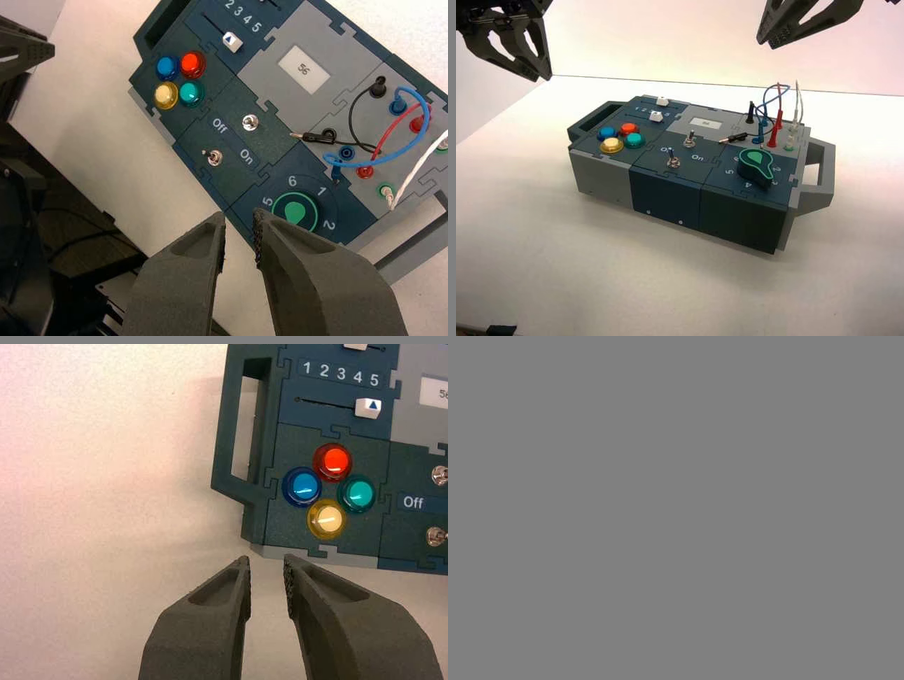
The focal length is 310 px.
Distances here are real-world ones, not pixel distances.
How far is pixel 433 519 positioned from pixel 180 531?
0.782ft

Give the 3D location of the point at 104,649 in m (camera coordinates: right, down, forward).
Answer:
(-0.120, 0.139, 0.323)

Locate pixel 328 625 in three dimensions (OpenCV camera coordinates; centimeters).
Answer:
(2.8, 3.1, 8.3)

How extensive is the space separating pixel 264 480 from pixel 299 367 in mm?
98

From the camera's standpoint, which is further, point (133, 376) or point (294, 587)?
point (133, 376)

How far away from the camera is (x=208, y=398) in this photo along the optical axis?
12.82 inches

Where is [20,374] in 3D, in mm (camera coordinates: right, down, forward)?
(-196, -133, 316)

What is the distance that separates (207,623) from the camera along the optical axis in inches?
3.10

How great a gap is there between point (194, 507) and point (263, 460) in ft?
0.342

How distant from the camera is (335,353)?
0.259 meters

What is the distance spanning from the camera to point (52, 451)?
31.8 cm

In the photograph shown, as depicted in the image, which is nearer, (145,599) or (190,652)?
(190,652)

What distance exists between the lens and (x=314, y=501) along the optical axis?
0.247 meters

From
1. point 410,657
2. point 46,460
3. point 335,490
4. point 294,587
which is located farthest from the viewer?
point 46,460

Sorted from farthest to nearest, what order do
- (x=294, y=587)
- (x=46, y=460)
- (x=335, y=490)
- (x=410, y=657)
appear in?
(x=46, y=460) → (x=335, y=490) → (x=294, y=587) → (x=410, y=657)

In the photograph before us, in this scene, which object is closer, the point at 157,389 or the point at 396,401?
the point at 396,401

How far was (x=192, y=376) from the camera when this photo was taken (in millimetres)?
325

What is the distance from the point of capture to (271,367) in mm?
253

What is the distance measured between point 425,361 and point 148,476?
0.918 feet

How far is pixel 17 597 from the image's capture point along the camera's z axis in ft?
1.042

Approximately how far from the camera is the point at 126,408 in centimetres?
32.1

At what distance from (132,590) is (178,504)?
0.324ft

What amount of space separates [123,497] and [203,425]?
0.109 m
